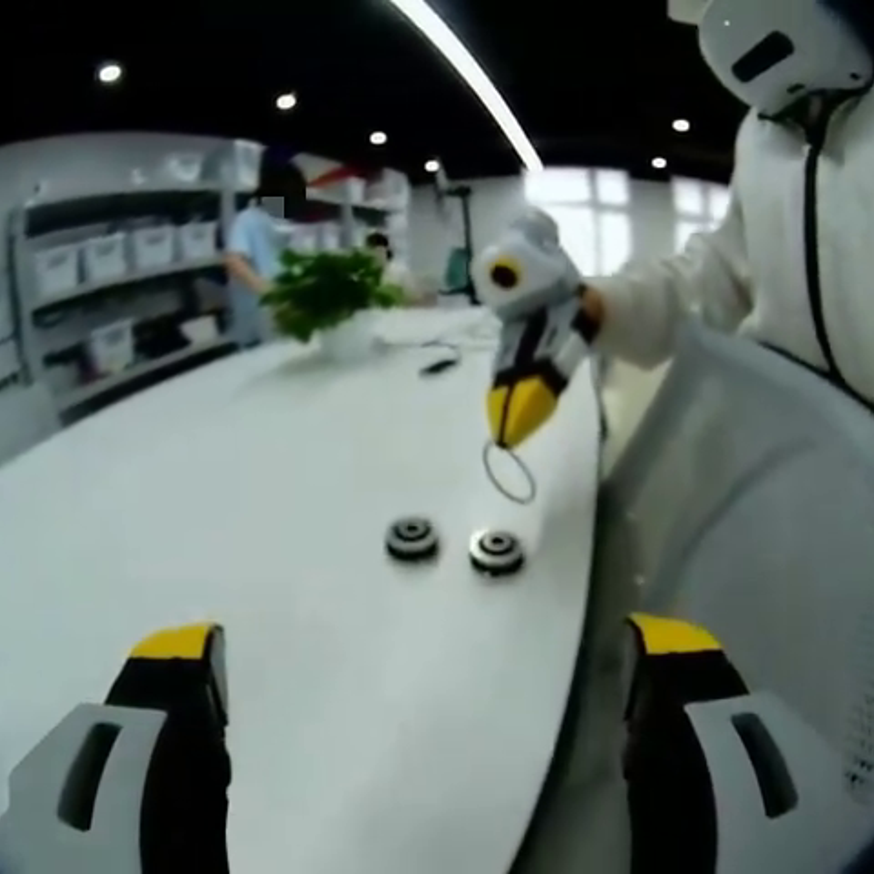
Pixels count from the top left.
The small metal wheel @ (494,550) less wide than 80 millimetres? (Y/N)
Y.
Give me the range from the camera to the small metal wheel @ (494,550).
272 millimetres.
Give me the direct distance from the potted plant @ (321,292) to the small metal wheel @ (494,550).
756 millimetres.
